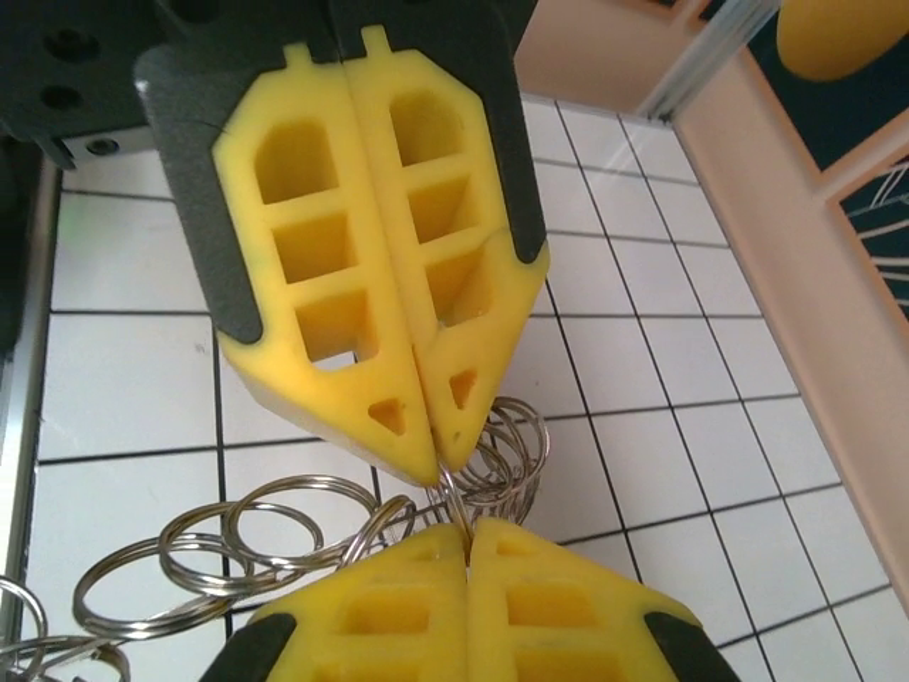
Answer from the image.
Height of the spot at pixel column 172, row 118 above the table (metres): 0.324
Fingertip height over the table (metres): 0.292
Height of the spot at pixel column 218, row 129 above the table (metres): 0.325
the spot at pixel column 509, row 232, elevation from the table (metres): 0.323
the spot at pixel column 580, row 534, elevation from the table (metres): 0.000
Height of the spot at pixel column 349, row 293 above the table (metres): 0.315
